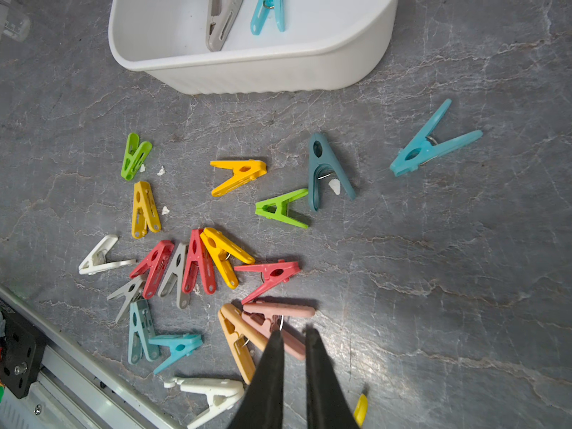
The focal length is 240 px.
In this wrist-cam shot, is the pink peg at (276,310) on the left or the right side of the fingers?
Left, judging by the image.

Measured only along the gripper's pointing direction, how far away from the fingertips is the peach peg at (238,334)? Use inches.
2.6 inches in the pointing direction.

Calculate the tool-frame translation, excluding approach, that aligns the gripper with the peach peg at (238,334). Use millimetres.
Move the gripper 41 millimetres to the left and 81 millimetres down.

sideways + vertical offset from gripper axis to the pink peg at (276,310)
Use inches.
The in-plane displacement from the gripper axis to the pink peg at (276,310) amounts to 0.4 inches to the left and 2.3 inches down.

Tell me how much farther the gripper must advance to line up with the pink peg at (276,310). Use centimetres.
6.8 centimetres in the pointing direction.

